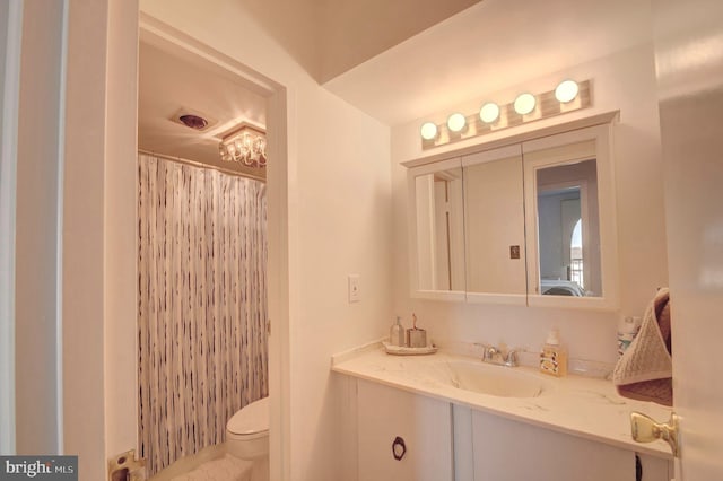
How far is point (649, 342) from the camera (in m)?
0.689
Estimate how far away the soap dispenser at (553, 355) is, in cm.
118.8
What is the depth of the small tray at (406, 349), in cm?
147.2
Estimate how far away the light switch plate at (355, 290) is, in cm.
146.9
